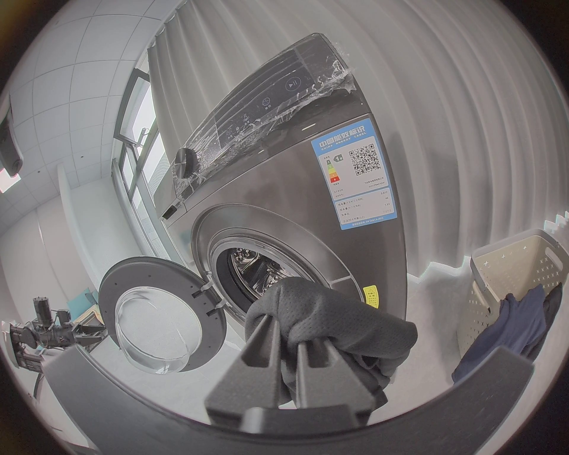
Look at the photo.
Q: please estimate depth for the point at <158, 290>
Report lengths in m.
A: The point at <158, 290> sits about 0.347 meters away.
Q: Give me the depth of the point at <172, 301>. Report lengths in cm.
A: That's 36.1 centimeters.
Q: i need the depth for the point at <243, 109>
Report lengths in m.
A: The depth is 0.164 meters.
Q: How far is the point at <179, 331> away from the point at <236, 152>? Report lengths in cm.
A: Around 53.0 centimeters.
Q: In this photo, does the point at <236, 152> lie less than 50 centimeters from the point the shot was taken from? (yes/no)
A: yes
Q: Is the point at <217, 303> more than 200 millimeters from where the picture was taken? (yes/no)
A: yes
